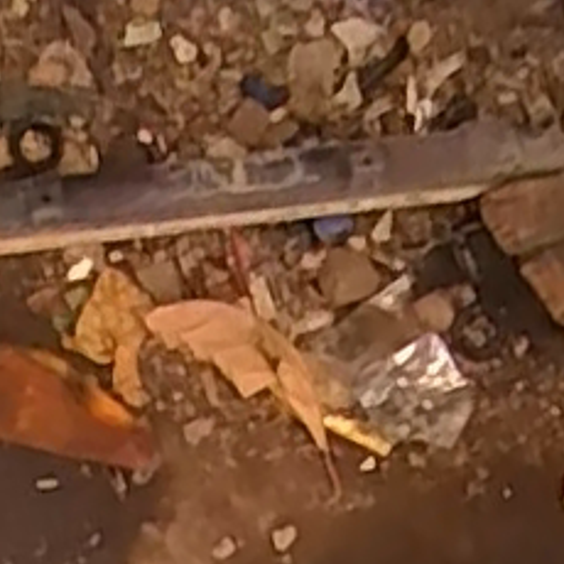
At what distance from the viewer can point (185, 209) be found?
3.133 feet

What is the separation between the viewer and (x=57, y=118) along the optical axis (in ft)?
3.215

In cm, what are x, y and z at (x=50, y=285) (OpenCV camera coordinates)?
(-16.3, 0.2, 96.4)

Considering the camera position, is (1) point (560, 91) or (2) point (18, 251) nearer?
(2) point (18, 251)

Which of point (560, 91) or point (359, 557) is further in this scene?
point (560, 91)

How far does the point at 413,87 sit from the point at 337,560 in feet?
1.142

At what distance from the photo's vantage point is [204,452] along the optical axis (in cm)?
94.7

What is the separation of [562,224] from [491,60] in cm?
14.8

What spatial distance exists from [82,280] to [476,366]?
11.21 inches

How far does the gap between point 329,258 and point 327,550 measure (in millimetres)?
208

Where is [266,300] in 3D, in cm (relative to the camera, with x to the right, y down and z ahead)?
(-1.2, 1.3, 98.4)

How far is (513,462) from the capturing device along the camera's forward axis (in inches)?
38.41

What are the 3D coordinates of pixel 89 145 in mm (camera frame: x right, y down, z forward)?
(-138, -98, 988)

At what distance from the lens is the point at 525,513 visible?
96.6 centimetres

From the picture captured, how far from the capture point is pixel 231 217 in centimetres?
96.6

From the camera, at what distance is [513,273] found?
3.313 feet

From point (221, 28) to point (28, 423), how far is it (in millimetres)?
319

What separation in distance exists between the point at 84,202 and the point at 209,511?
227mm

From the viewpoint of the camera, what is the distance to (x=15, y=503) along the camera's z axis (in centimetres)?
90.8

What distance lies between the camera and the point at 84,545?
909 millimetres
